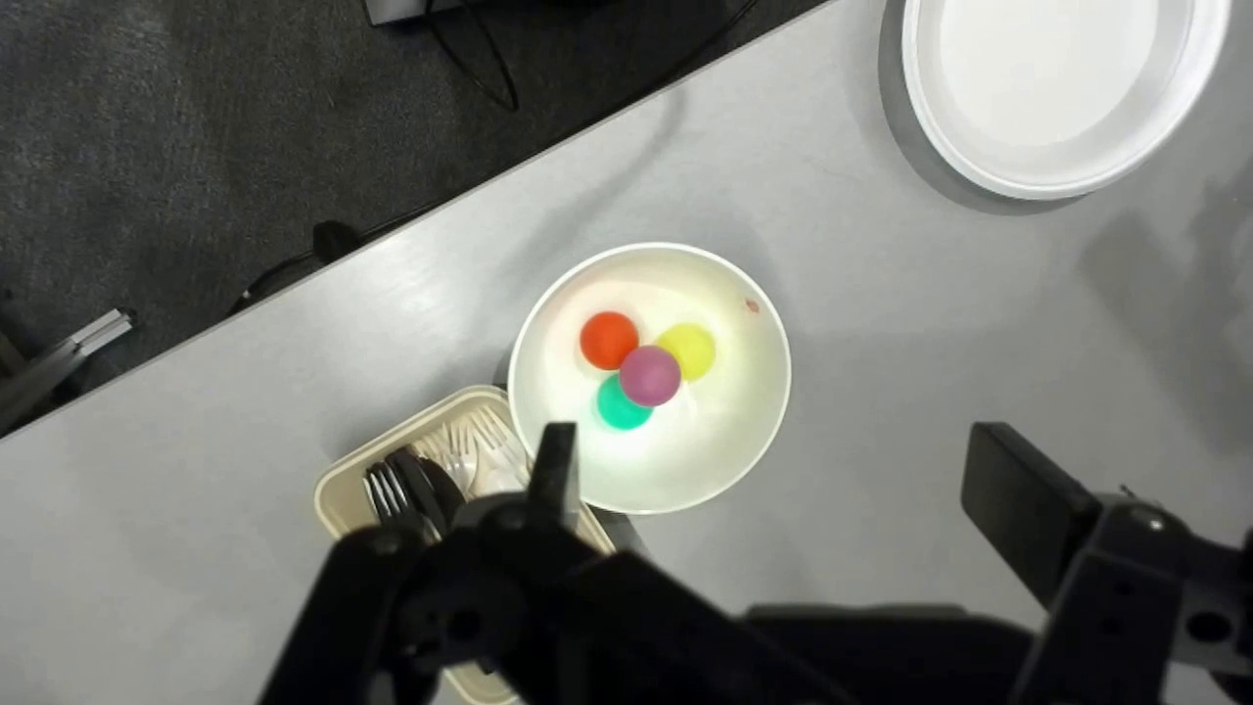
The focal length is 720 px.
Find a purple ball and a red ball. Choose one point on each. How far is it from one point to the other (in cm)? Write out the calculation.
Purple ball: pixel (651, 374), depth ~ 46.6 cm
Red ball: pixel (607, 339), depth ~ 48.4 cm
Gap in the image plane ~ 3.7 cm
Depth gap = 48.4 - 46.6 = 1.8 cm
Total distance = sqrt(gap in the image plane**2 + depth gap**2) = sqrt(3.7**2 + 1.8**2) = 4.1 cm
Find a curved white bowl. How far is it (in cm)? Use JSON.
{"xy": [725, 451], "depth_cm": 48.7}
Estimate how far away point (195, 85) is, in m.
1.156
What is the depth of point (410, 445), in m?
0.506
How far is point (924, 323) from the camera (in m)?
0.537
